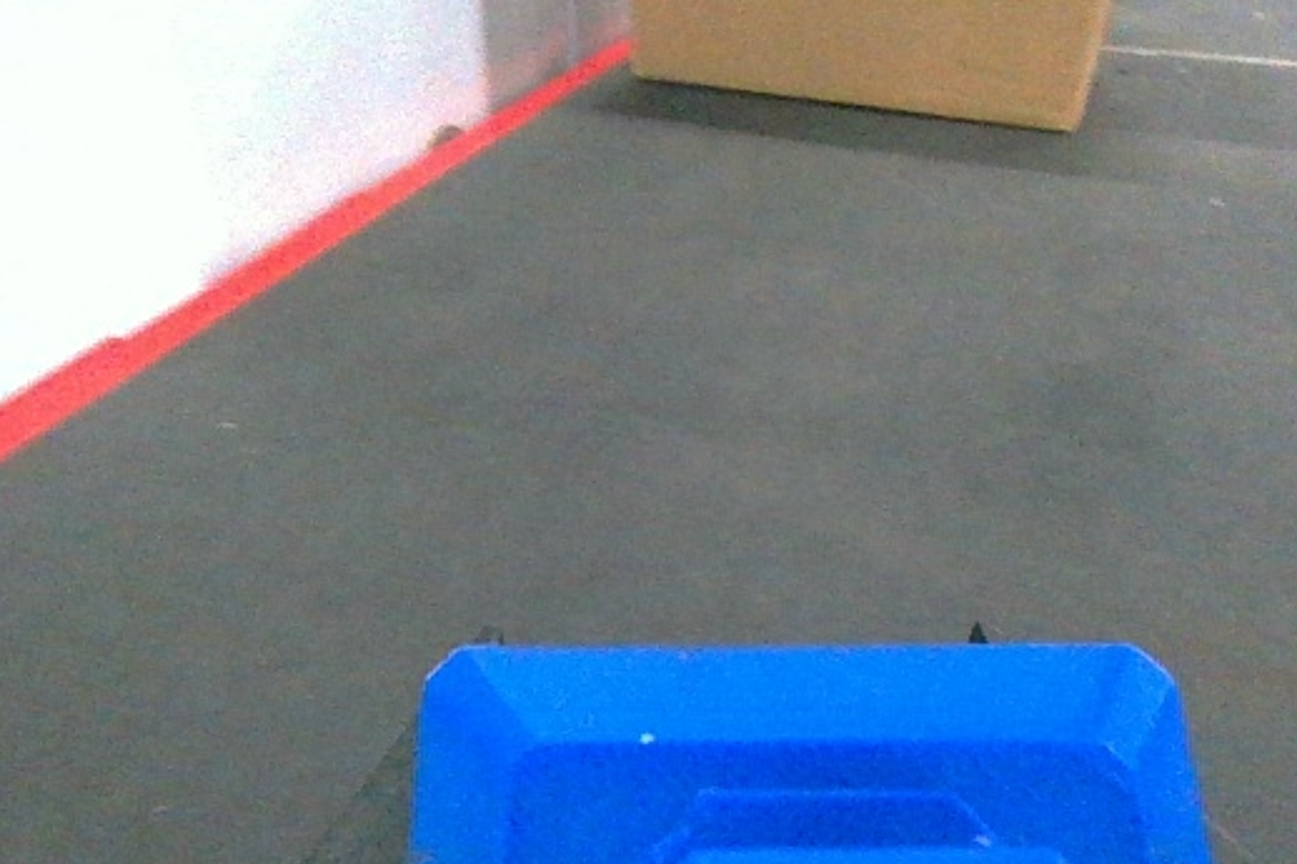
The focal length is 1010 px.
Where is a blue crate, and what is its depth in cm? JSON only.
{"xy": [910, 832], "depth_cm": 6.2}
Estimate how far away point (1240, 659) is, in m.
0.41
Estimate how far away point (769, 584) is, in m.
0.45
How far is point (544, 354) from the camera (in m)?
0.63
